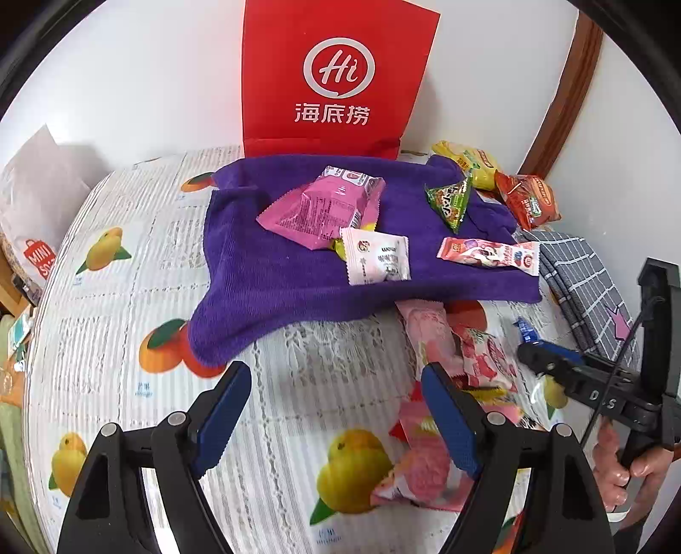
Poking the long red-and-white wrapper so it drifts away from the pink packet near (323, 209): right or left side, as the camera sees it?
left
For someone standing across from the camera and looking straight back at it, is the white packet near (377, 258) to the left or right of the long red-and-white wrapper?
right
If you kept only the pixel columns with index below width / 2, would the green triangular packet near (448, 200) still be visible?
no
